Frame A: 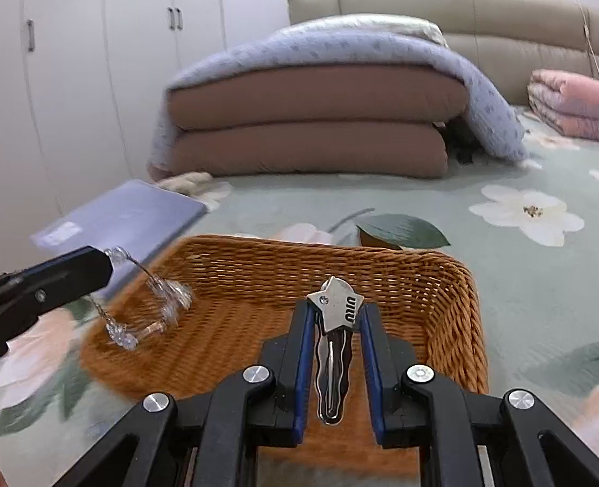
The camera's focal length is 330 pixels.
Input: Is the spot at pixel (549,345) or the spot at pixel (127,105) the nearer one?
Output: spot at pixel (549,345)
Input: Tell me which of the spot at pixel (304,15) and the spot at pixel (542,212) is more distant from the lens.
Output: spot at pixel (304,15)
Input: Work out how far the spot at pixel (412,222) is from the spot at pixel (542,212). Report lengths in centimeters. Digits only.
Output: 22.2
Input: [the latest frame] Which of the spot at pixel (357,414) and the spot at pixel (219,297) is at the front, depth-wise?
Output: spot at pixel (357,414)
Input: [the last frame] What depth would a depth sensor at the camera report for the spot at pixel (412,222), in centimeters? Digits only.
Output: 44.7
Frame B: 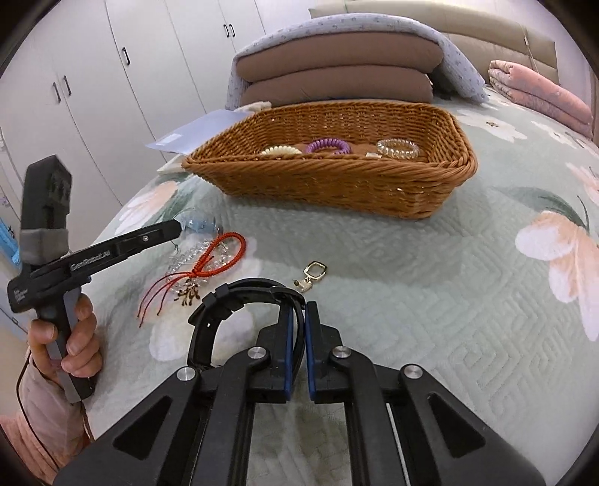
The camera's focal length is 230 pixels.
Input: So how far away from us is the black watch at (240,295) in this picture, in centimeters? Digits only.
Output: 12.5
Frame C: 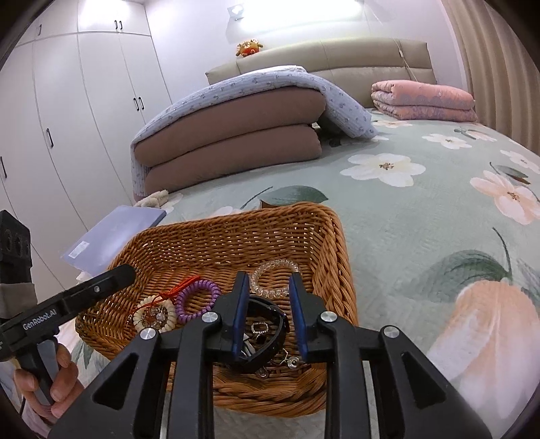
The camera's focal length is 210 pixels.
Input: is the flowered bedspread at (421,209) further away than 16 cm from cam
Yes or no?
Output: yes
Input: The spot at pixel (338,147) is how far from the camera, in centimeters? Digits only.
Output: 57.5
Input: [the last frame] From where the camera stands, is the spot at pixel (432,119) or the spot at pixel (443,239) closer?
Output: spot at pixel (443,239)
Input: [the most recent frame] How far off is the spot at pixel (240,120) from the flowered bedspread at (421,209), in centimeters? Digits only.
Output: 48.4
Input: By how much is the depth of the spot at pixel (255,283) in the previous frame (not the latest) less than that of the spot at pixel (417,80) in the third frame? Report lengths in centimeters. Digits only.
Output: 87.1
